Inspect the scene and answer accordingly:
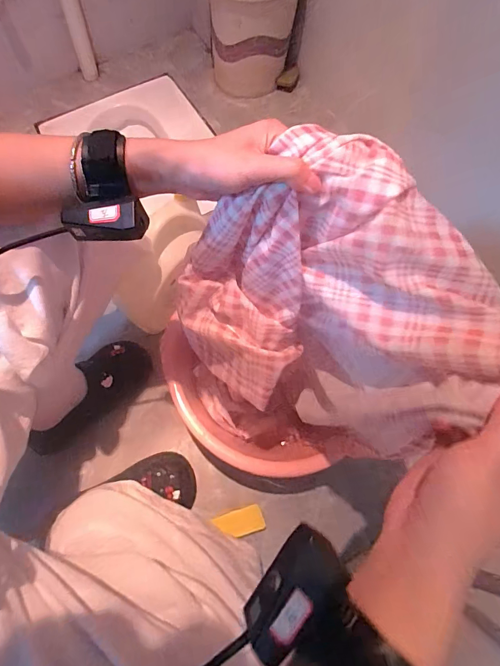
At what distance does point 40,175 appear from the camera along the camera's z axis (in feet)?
0.88

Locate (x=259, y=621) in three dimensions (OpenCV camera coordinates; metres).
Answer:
(0.002, 0.164, 0.242)

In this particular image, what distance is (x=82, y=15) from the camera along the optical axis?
2.754 feet

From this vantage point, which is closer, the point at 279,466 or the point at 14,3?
the point at 279,466

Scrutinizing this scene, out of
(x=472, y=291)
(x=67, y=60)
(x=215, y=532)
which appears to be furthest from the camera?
(x=67, y=60)

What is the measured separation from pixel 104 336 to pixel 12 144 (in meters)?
0.58

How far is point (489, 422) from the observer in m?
0.26

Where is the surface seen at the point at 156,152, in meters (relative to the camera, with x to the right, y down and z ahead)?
(-0.075, -0.146, 0.265)

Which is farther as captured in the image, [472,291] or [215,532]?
[215,532]

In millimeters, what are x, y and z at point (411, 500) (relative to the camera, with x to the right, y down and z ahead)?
(98, 101, 265)

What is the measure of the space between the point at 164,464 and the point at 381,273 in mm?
529

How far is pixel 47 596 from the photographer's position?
0.35 metres

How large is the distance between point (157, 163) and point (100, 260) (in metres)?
0.24

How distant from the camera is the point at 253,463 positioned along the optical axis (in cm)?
59.7

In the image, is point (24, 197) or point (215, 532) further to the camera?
point (215, 532)

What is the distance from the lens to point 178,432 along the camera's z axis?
741 millimetres

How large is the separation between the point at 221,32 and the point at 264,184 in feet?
2.79

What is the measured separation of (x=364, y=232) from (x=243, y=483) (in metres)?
0.56

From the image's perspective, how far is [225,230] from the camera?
31.7 cm

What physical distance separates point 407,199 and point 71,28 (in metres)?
1.13

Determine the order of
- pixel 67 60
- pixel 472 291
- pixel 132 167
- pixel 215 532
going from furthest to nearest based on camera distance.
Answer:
pixel 67 60 > pixel 215 532 > pixel 472 291 > pixel 132 167

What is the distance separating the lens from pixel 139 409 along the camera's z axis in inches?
29.09

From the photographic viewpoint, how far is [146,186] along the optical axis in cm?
29.0
